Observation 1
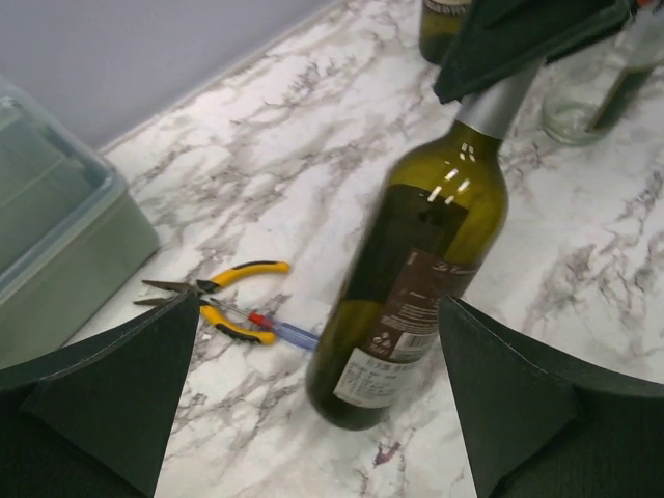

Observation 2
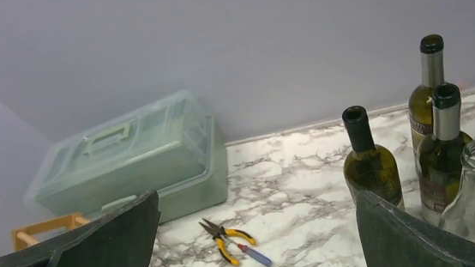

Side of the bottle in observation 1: right.
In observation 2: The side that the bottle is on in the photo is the right.
